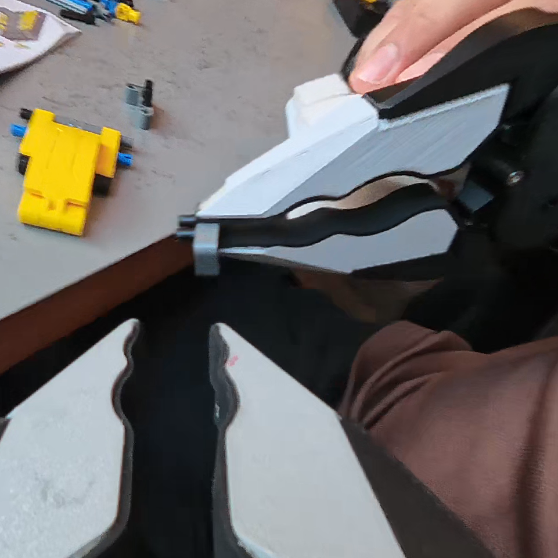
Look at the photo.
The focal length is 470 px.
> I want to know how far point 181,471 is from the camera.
24.2 centimetres
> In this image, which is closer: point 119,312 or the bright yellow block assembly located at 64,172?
the bright yellow block assembly located at 64,172
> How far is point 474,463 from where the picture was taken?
18.9 centimetres
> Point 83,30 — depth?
32.1 centimetres
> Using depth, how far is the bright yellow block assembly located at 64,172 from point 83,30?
18.2 centimetres
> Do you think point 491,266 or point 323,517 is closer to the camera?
point 323,517
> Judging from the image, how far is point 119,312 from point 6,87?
12.7 centimetres
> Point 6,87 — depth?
23.8 centimetres
